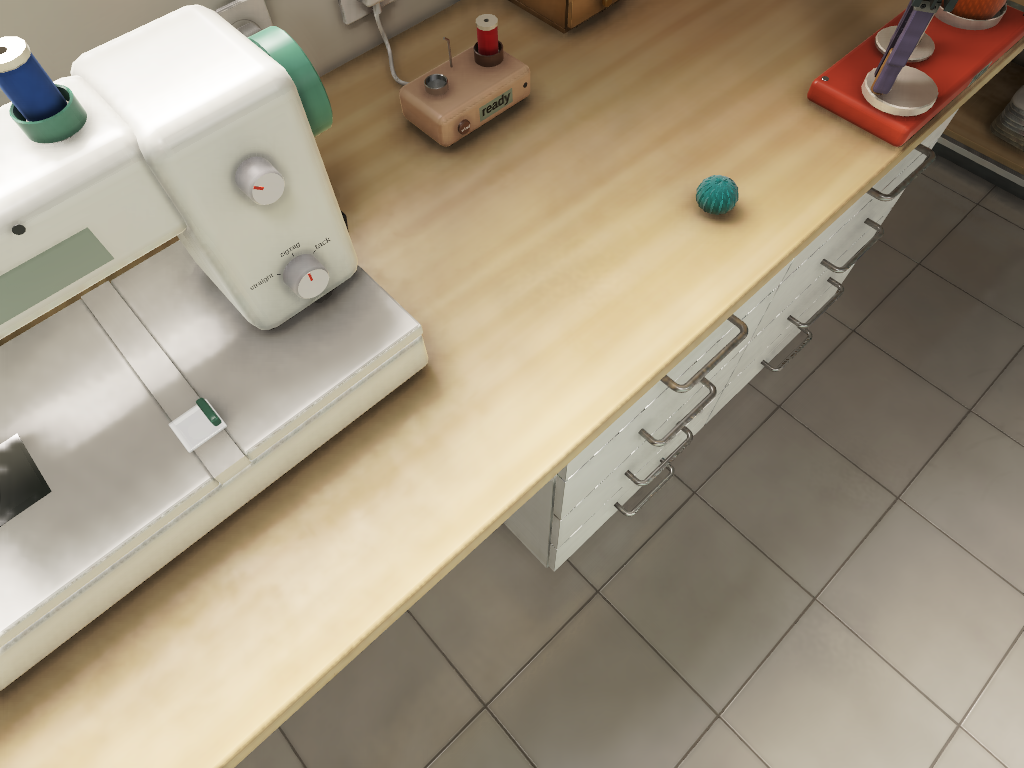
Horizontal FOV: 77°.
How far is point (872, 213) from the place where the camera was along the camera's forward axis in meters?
1.108

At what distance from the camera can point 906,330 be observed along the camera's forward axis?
157.1 cm

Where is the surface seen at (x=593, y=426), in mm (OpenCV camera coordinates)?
(77, 40, 608)

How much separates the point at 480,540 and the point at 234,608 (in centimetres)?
21.2

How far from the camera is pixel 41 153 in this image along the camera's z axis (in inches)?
15.25

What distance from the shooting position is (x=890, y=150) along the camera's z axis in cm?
77.7

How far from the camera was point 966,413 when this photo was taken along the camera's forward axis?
1458mm

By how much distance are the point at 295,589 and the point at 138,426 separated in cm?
18.9

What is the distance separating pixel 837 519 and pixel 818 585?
152 mm

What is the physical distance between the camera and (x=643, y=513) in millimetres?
1364

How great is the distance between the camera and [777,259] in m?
0.700

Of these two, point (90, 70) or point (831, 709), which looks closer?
point (90, 70)

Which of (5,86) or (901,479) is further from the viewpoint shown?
(901,479)

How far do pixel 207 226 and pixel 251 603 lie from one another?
0.306 meters

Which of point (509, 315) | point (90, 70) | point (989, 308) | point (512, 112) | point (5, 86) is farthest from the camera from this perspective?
point (989, 308)

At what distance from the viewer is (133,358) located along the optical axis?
570 mm

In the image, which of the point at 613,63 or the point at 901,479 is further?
the point at 901,479

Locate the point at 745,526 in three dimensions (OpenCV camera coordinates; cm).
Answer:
(49.0, 29.9, 134.5)

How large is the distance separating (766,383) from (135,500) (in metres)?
1.351

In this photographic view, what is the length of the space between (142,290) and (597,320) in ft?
1.456

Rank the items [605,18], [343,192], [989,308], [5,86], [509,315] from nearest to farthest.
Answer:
1. [5,86]
2. [509,315]
3. [343,192]
4. [605,18]
5. [989,308]

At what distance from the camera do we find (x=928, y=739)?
3.763 feet

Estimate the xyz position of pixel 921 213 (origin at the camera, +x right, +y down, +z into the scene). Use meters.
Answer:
(1.121, -0.467, 1.756)
